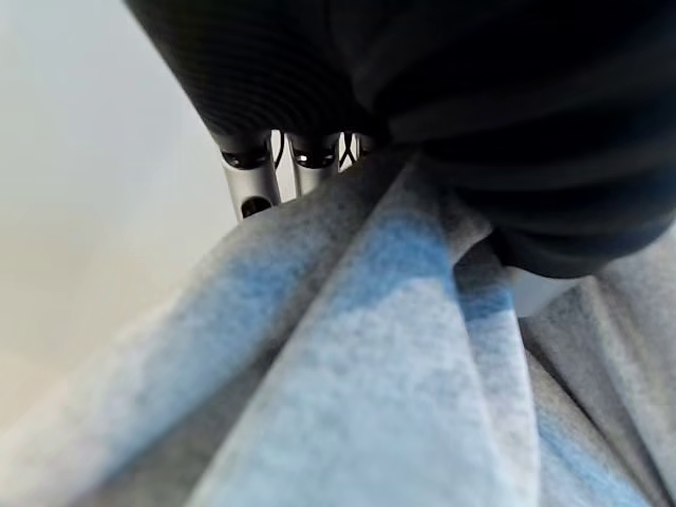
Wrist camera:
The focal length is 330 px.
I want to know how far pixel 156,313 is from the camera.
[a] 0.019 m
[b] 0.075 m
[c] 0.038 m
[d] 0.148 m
[b] 0.075 m
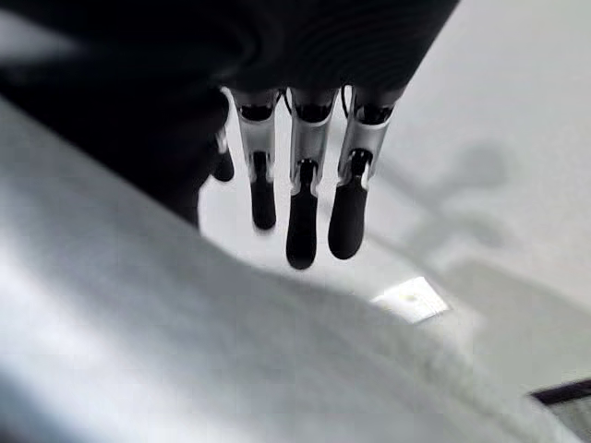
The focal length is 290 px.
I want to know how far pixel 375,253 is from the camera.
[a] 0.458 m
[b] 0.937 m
[a] 0.458 m
